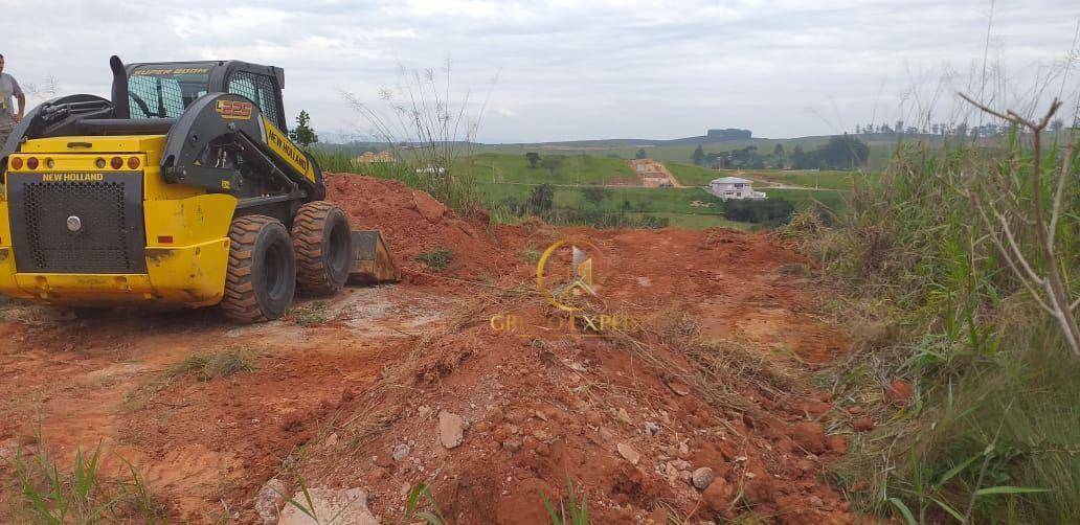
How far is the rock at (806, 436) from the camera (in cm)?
349.4
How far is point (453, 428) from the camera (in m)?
3.018
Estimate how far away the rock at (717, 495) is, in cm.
293.8
